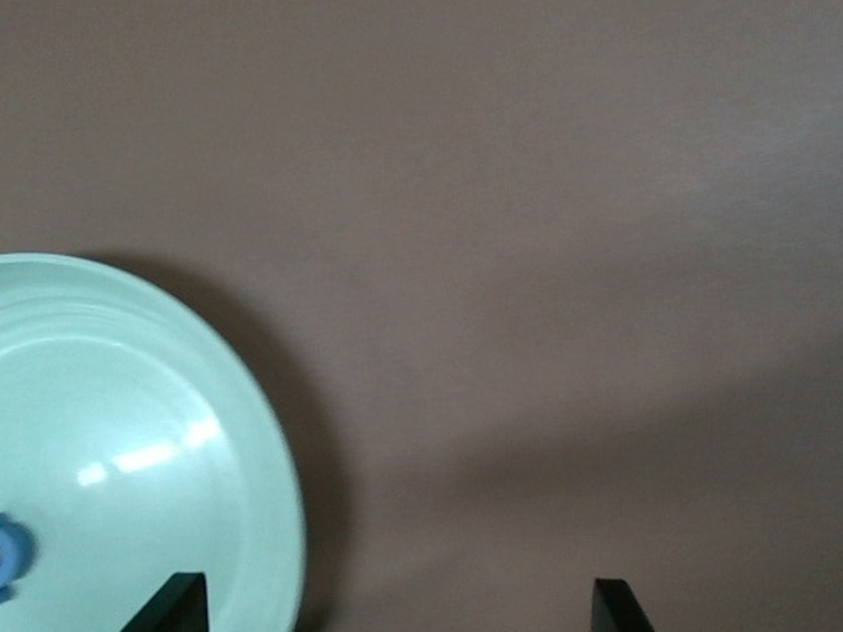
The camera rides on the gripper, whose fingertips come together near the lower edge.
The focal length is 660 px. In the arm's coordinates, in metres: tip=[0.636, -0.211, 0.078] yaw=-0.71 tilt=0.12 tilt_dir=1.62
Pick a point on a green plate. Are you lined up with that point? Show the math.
Green plate: at (71, 401)
Going straight down, the gripper lands at: (432, 526)
Error right in the picture ≈ -0.138 m
Error up in the picture ≈ 0.049 m
Picture right, in the arm's axes = (cos(yaw), sin(yaw)) = (cos(-0.71), sin(-0.71)) = (0.758, -0.652)
Picture up, in the arm's axes = (-sin(yaw), cos(yaw)) = (0.652, 0.758)
Move = error right × picture right + error up × picture up = -0.138 × (0.758, -0.652) + 0.049 × (0.652, 0.758) = (-0.073, 0.127) m
Target = tip + move = (0.636, -0.211) + (-0.073, 0.127) = (0.563, -0.084) m
Distance to move = √((-0.073)² + 0.127²) = 0.146 m
Lined up (within 0.02 m)? 0.146 ≥ 0.02, so no
